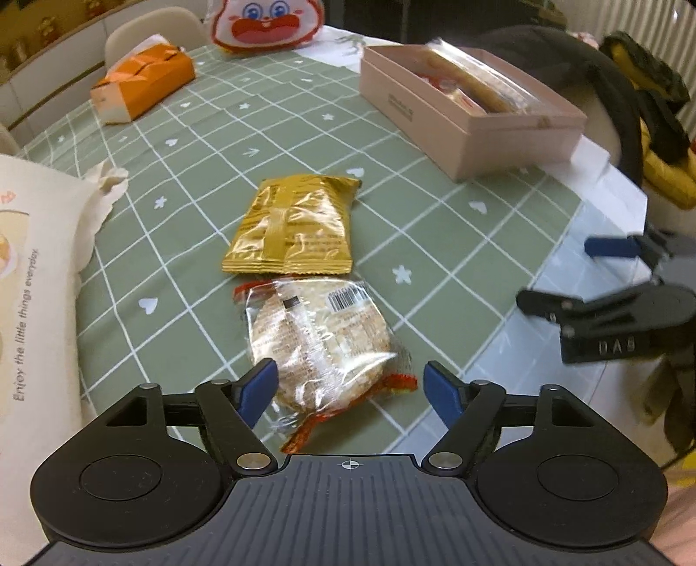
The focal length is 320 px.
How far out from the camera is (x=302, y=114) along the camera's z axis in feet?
1.099

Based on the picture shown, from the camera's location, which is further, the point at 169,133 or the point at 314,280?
the point at 169,133

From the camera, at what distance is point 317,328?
162 mm

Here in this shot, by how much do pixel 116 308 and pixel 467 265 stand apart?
0.869 ft

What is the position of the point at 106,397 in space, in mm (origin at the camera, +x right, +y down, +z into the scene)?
(-162, 73, 163)

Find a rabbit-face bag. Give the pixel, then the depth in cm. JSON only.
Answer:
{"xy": [265, 21], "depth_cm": 42.0}

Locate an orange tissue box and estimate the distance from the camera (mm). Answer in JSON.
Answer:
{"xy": [144, 82], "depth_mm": 331}

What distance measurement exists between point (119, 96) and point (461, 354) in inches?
20.33

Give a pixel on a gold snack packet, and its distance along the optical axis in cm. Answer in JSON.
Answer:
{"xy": [291, 227], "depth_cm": 20.5}

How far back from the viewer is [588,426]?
0.061 meters

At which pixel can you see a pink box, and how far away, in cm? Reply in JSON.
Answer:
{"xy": [470, 130], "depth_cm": 22.9}

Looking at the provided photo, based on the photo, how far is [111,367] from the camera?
17.4 centimetres

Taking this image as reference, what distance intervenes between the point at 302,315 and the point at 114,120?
47.1cm

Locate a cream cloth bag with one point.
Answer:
[34, 261]

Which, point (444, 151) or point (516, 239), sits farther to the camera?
point (444, 151)

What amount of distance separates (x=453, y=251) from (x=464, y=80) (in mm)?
228

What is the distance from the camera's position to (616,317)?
125 millimetres

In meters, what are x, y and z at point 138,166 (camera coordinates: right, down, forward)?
(-0.237, -0.135, 0.289)

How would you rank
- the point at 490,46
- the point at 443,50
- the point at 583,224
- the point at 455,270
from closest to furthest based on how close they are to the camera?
the point at 455,270
the point at 583,224
the point at 443,50
the point at 490,46

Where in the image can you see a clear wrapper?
(322, 343)

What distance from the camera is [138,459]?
52mm

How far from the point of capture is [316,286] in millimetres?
178

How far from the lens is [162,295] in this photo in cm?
20.5
